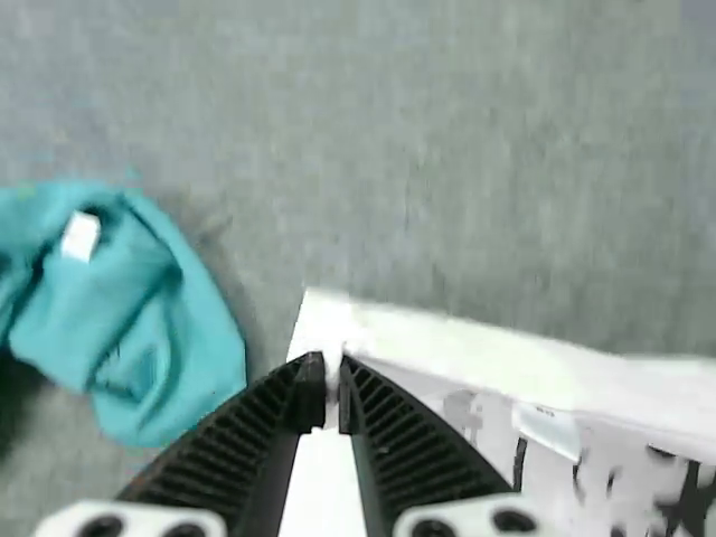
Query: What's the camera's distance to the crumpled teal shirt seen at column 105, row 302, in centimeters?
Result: Estimated at 20.3 cm.
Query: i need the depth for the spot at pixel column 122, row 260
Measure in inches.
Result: Roughly 8.1 in.
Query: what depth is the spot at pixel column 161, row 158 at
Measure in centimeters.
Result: It's about 24.4 cm away.
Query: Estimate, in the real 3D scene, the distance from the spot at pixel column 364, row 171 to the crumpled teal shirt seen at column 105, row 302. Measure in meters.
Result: That's roughly 0.124 m.
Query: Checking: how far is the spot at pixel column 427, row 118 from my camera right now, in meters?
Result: It's roughly 0.240 m from the lens.
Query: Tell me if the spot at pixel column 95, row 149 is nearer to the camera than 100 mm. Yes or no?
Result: no
